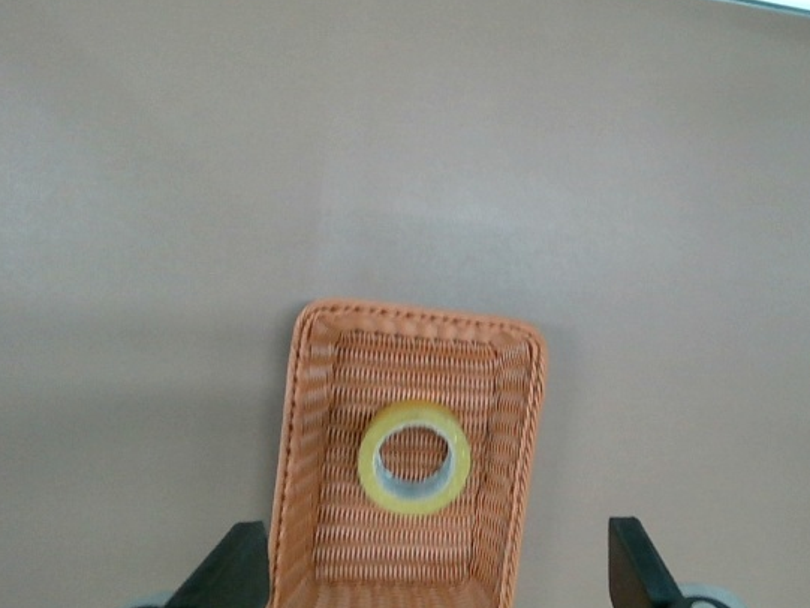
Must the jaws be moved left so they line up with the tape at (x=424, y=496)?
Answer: Yes
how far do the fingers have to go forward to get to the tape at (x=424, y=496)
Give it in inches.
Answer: Roughly 16.0 in
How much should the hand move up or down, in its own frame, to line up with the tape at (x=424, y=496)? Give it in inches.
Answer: 6.6 in down
